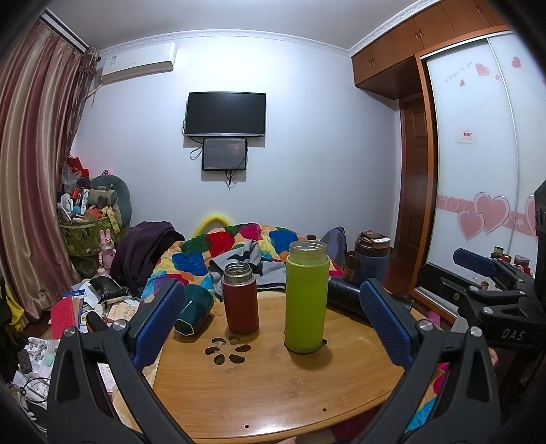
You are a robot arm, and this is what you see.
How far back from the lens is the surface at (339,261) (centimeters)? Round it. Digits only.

200

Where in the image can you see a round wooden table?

(273,393)

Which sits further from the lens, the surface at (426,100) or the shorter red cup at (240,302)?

surface at (426,100)

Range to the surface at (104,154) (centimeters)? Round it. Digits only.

155

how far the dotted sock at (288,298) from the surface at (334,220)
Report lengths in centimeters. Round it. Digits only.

no dotted sock visible

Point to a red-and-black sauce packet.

no red-and-black sauce packet in view

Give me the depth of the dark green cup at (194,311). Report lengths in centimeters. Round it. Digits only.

33

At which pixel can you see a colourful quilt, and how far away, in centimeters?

(221,242), 98 cm

